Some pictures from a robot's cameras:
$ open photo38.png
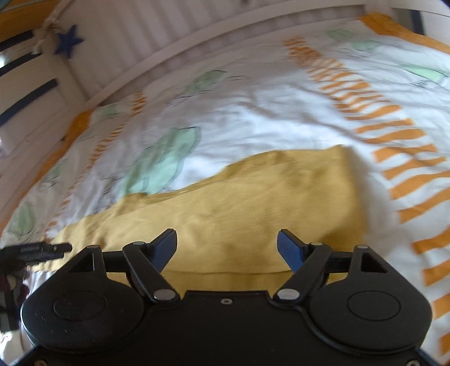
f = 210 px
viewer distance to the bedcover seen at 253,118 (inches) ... 14.4
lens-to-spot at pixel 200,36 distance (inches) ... 33.6
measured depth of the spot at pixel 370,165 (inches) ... 7.4
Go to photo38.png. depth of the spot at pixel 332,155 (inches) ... 8.4
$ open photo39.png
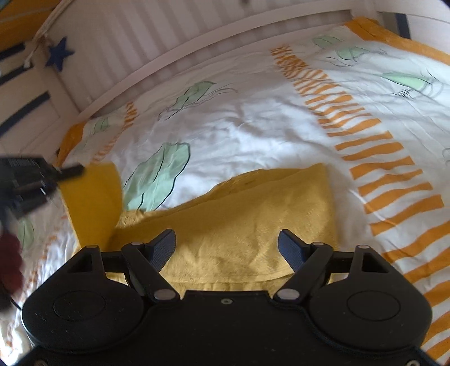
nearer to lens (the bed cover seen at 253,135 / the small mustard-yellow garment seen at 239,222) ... small mustard-yellow garment
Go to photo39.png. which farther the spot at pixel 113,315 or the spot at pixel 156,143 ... spot at pixel 156,143
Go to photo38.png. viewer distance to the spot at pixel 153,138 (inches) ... 22.3
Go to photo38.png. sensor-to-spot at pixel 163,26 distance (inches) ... 33.4
